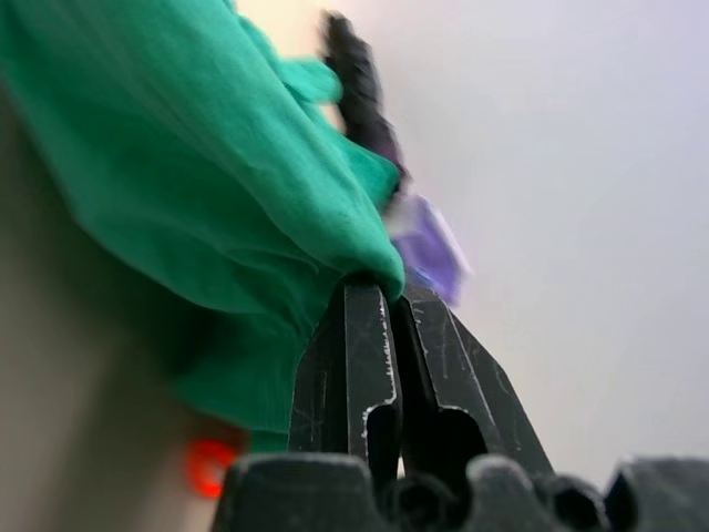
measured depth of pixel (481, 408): 0.06 metres.
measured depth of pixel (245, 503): 0.05 metres.
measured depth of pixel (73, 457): 0.12 metres.
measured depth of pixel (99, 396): 0.14 metres.
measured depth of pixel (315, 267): 0.09 metres.
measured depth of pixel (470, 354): 0.07 metres.
